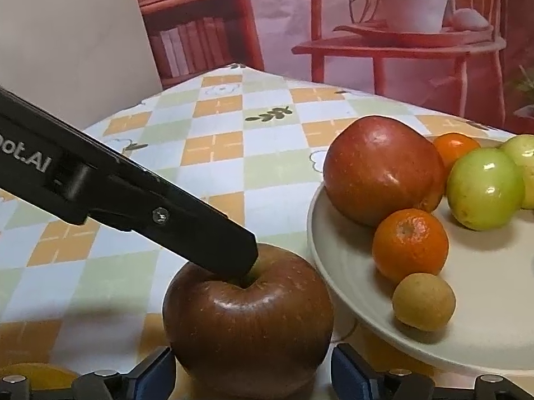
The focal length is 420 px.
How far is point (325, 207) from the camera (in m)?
0.234
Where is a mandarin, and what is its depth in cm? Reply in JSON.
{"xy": [411, 241], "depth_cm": 18.3}
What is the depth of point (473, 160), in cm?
20.4
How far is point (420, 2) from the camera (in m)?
0.654
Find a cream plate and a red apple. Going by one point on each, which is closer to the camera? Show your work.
Cream plate: at (507, 327), depth ~ 16.8 cm
Red apple: at (255, 339), depth ~ 12.3 cm
Compare the depths: 12.3 < 16.8
Answer: red apple
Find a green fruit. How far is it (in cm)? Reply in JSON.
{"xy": [485, 186], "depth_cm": 19.5}
